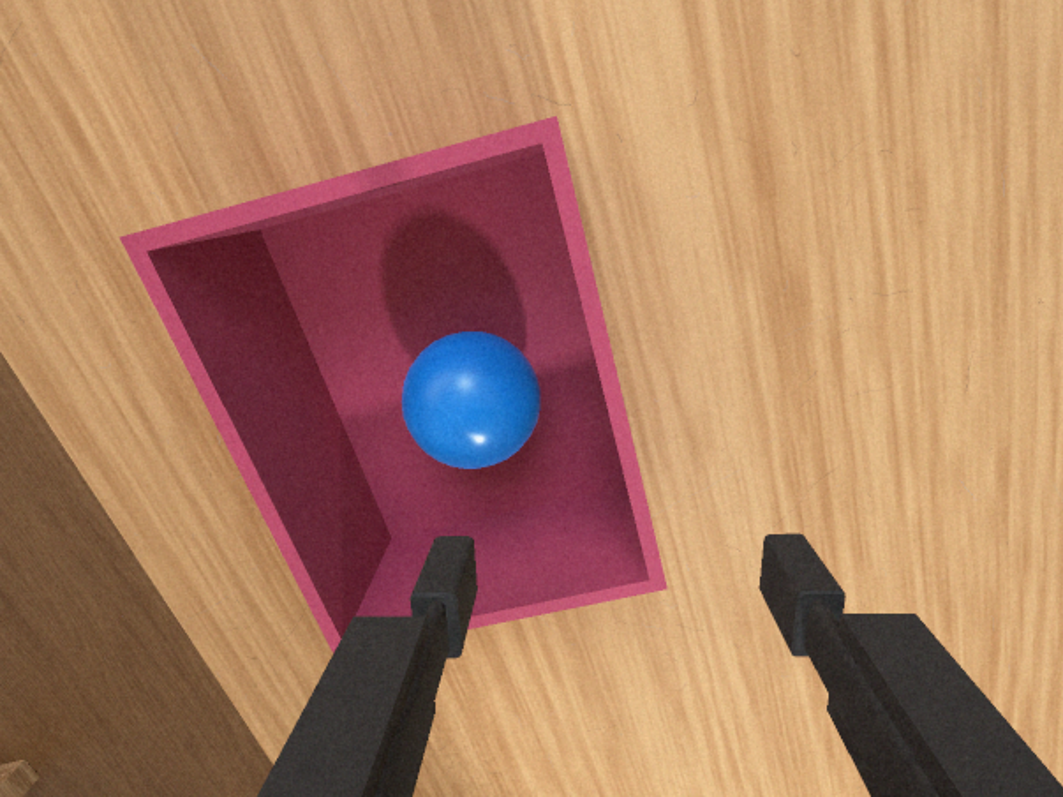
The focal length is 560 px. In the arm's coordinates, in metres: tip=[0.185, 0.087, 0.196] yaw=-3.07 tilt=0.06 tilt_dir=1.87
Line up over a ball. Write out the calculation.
Ball: pixel (471, 399)
Where the gripper would land: (591, 373)
Error right in the image ~ -0.046 m
Error up in the image ~ 0.010 m (measured parallel to the ground, though from here the point appears below the landing spot)
Image right, in the arm's axes = (cos(yaw), sin(yaw)) = (cos(-3.07), sin(-3.07)) = (-0.997, -0.072)
Image up, in the arm's axes = (-sin(yaw), cos(yaw)) = (0.072, -0.997)
Move = error right * image right + error up * image up = -0.046 * (-0.997, -0.072) + 0.010 * (0.072, -0.997) = (0.047, -0.007) m
Goal = tip + move = (0.185, 0.087) + (0.047, -0.007) = (0.232, 0.080) m
Length of the move = sqrt(0.047**2 + (-0.007)**2) = 0.048 m
Lined up already (within 0.02 m)? 0.048 >= 0.02, so no
